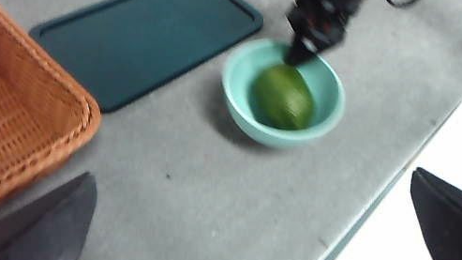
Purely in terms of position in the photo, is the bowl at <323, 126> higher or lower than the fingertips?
The bowl at <323, 126> is higher in the photo.
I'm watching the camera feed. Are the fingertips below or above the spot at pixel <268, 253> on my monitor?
In the 2D image, the fingertips are above the spot at pixel <268, 253>.
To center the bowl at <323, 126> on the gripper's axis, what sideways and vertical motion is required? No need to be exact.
Move 7 cm right and 12 cm down.
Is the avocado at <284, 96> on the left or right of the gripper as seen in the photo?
I'd say right.
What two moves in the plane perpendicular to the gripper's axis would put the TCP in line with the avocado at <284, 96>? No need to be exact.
Go 3 cm right and 10 cm down.
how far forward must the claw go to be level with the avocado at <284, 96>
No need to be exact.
Approximately 31 cm.
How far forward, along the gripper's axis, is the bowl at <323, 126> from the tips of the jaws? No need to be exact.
Approx. 28 cm.
